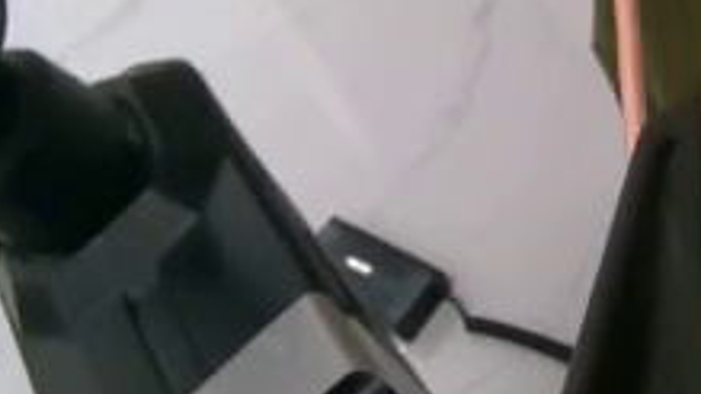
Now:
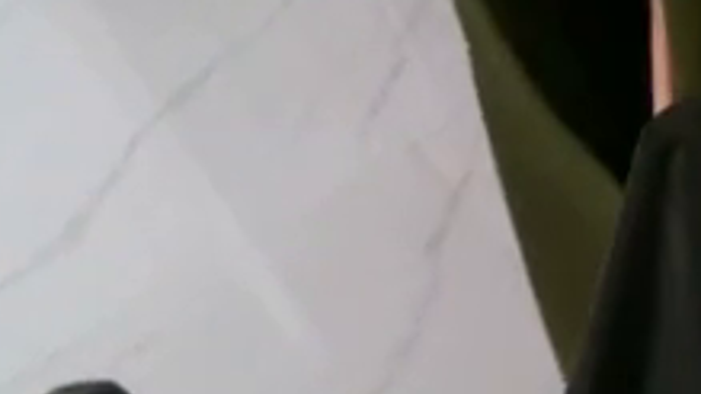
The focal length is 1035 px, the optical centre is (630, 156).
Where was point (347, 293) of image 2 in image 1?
[398, 61]
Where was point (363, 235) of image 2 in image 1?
[412, 7]
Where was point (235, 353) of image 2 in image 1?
[292, 118]
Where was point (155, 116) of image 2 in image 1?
out of view
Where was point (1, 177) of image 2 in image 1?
out of view
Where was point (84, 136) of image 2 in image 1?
out of view
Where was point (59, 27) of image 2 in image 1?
out of view
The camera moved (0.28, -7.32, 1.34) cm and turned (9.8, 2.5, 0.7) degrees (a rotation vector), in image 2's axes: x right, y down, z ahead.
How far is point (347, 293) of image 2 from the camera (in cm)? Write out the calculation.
Match in image 1: (398, 61)
Lens distortion: small
Without the rotation = (398, 61) rotated by (-9.8, -2.5, -0.7) degrees = (350, 242)
Disparity in y = 242 − 293 = -51 px
Pixels from centre = 242 − 156 = 86 px
Depth = (focal length × move down − pixels from centre × move ahead) / disparity = (1035 × (-7.32) − 86 × 1.34) / (-51) = (-7576.2 − 115.24) / (-51) = -7691.44 / (-51) = 150.8 cm
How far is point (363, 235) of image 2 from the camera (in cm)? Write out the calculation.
Match in image 1: (412, 7)
Lens distortion: small
Without the rotation = (412, 7) rotated by (-9.8, -2.5, -0.7) degrees = (366, 187)
Disparity in y = 187 − 235 = -48 px
Pixels from centre = 187 − 156 = 31 px
Depth = (focal length × move down − pixels from centre × move ahead) / disparity = (1035 × (-7.32) − 31 × 1.34) / (-48) = (-7576.2 − 41.54) / (-48) = -7617.74 / (-48) = 158.7 cm
